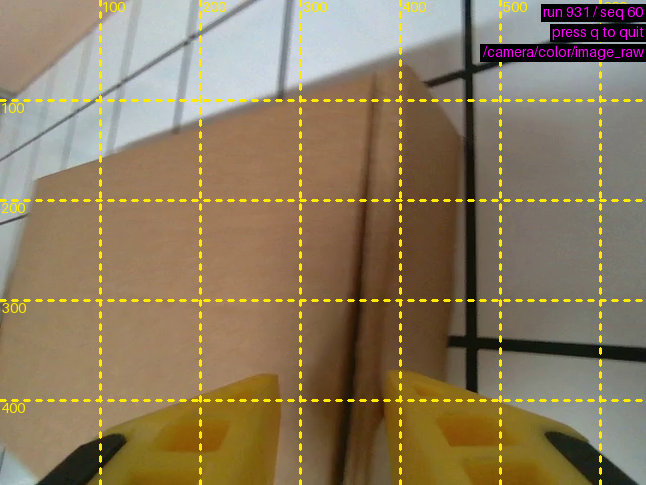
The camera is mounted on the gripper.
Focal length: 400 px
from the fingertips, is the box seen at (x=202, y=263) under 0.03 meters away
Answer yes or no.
No
